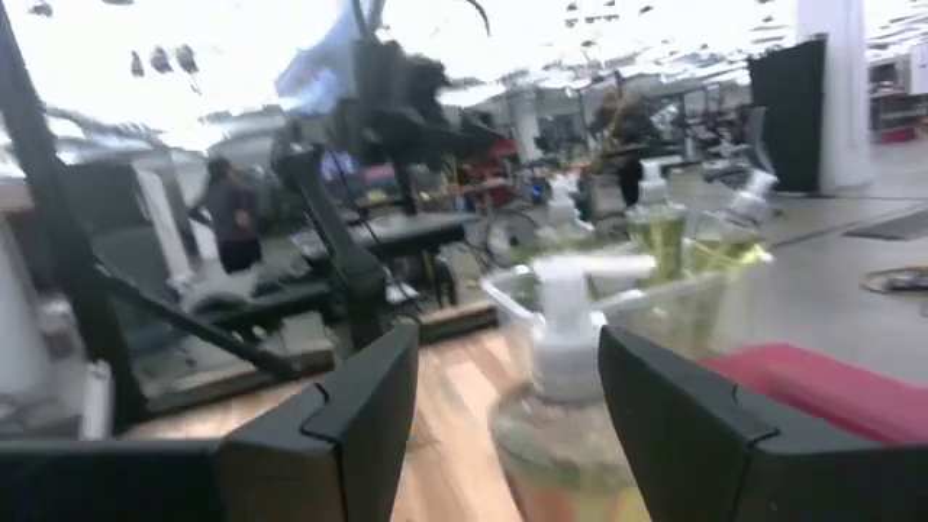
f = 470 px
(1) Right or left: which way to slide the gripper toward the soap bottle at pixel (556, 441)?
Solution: In the photo, the soap bottle at pixel (556, 441) is found to the right of the gripper.
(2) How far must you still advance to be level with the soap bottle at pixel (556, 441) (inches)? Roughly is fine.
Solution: Ignoring sideways offset, the soap bottle at pixel (556, 441) is ahead of the fingertips along the tool axis by 1 in.
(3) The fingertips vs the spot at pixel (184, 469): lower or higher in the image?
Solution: In the image, the fingertips appear higher than the spot at pixel (184, 469).
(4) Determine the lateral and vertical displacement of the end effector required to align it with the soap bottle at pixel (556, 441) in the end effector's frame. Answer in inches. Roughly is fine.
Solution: To line the gripper up with the soap bottle at pixel (556, 441) in its own frame, it should move 1 in right and 2 in down.
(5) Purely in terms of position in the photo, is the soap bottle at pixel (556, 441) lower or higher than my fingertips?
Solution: The soap bottle at pixel (556, 441) is lower in the photo.
